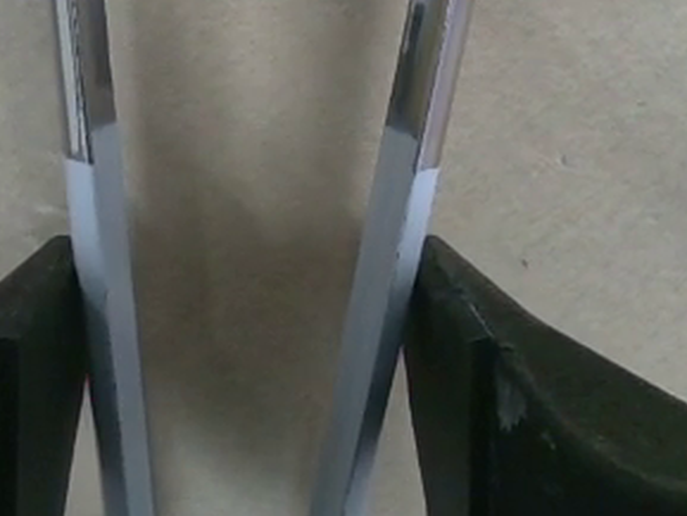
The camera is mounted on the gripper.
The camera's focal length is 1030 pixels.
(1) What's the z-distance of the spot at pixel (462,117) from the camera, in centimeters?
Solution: roughly 14.7 centimeters
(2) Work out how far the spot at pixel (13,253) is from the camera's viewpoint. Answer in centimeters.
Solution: roughly 15.1 centimeters
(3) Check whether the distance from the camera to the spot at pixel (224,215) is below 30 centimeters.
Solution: yes
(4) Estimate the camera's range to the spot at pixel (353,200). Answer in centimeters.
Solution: roughly 15.1 centimeters
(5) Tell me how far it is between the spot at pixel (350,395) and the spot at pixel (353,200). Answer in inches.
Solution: roughly 1.1 inches
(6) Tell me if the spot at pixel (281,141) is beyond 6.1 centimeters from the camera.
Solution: yes
